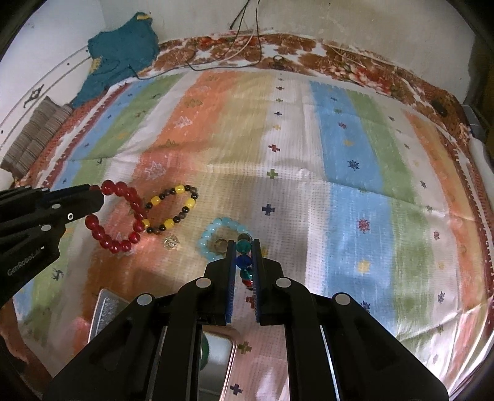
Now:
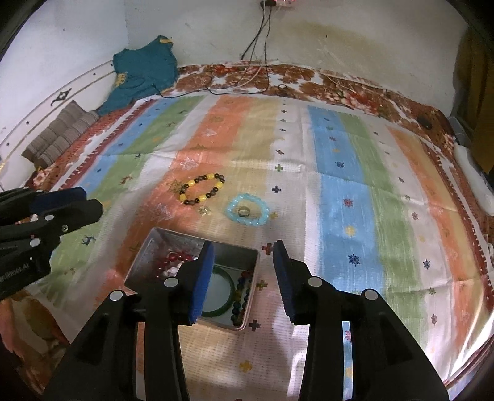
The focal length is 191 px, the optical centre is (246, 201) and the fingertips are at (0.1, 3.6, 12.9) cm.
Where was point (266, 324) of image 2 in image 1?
[249, 393]
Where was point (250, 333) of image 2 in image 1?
[231, 395]
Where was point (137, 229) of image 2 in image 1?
[98, 270]
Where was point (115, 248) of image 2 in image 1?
[79, 293]
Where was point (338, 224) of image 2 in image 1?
[350, 259]
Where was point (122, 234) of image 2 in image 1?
[83, 275]
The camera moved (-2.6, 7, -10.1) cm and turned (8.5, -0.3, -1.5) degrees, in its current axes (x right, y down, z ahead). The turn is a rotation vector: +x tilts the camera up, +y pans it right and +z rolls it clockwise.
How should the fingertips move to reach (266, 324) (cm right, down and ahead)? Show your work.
In image 1: (249, 393)
Lens distortion: too large to triangulate
Depth by eye ~ 19.6 cm
Right of the camera ~ 2.4 cm
Down from the camera ~ 15.0 cm
Offset = (right, down, depth) - fingertips = (2.4, 15.0, 19.6) - (0.1, 3.6, 12.9) = (2.3, 11.4, 6.7) cm
Between the fingers? no
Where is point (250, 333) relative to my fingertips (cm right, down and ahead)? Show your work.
In image 1: (231, 395)
Lens distortion: too large to triangulate
Depth by eye ~ 19.1 cm
Right of the camera ~ 0.5 cm
Down from the camera ~ 16.0 cm
Offset = (right, down, depth) - fingertips = (0.5, 16.0, 19.1) - (0.1, 3.6, 12.9) = (0.4, 12.4, 6.2) cm
Between the fingers? no
